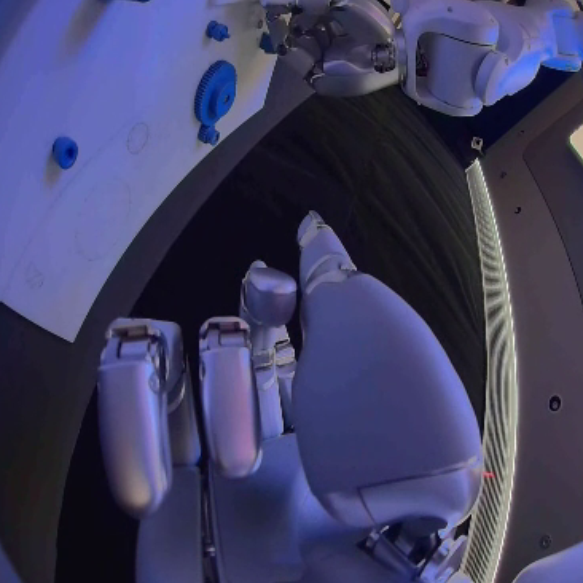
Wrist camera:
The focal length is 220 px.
Does the gap between the lens and the surface at (414, 244) exceed 200cm? -> No.
Find out if the surface at (322, 198) is farther than 130cm from the camera -> No.
How far from the camera would you say the surface at (362, 258) is? -> It's roughly 76.2cm from the lens.
Please tell me the depth of the surface at (408, 153) as seen from the camera. -> About 132.4cm from the camera.
How far away from the viewer does the surface at (440, 207) sit? -> The camera is 127.4cm from the surface at (440, 207).
